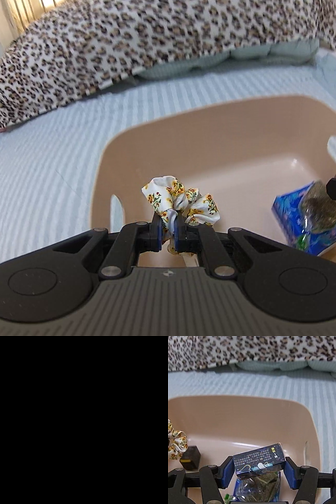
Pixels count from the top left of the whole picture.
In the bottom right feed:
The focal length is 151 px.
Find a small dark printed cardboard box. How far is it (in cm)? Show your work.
Location: (259, 460)
Edge pixels: (234, 469), (284, 455)
Size in pixels = sqrt((284 - 234)^2 + (469 - 455)^2) = 52 px
True size ≈ 4.5 cm
Depth = focal length * true size / size in pixels = 151 * 4.5 / 52 = 13.1 cm
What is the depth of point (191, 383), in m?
0.553
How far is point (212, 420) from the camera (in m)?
0.309
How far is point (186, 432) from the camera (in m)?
0.336
